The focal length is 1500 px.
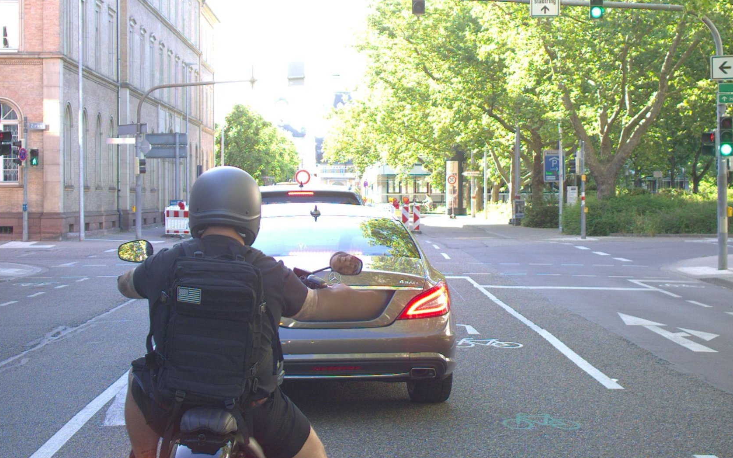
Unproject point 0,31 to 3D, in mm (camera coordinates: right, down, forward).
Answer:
(-11881, -6376, 48478)

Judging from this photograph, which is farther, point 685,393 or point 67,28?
point 67,28

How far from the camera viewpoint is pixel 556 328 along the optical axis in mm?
17175

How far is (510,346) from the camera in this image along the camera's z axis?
15.0 meters

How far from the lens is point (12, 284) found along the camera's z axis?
86.1 ft

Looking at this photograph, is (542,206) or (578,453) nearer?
(578,453)

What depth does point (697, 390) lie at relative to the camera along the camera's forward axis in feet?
38.6

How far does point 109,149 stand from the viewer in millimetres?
56001

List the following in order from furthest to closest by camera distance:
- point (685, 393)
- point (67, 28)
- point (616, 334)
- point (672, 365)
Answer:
point (67, 28), point (616, 334), point (672, 365), point (685, 393)

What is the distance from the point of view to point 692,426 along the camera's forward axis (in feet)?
32.7

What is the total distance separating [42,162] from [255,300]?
44.5 m

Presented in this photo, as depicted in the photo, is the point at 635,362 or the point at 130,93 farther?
the point at 130,93

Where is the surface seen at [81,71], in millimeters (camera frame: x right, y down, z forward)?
(-9466, -5177, 49601)

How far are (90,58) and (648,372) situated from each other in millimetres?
40876

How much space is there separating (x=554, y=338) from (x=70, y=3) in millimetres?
35181

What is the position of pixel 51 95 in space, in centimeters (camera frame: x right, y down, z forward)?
(-1017, -430, 4823)

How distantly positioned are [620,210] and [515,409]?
4565 centimetres

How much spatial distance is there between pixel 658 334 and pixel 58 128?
1355 inches

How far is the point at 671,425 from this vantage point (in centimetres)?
1004

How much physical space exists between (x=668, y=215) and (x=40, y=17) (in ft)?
74.8

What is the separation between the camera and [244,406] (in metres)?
4.92

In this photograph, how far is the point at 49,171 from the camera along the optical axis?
4826 centimetres

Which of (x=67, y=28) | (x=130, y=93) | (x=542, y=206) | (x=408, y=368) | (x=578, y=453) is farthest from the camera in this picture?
(x=542, y=206)
